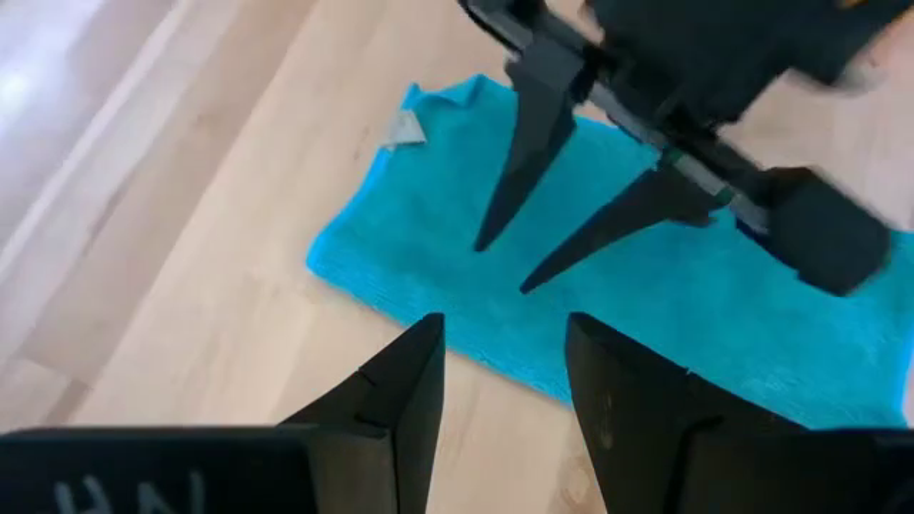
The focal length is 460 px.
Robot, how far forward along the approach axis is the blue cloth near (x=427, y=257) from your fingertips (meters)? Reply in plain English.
For the fingertips to be even with the blue cloth near (x=427, y=257), the arm must advance 0.140 m.
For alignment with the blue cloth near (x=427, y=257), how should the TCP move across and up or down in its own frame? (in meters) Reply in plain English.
To line the gripper up with the blue cloth near (x=427, y=257) in its own frame, it should move 0.029 m left and 0.028 m down.
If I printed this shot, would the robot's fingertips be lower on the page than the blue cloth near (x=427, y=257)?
Yes.
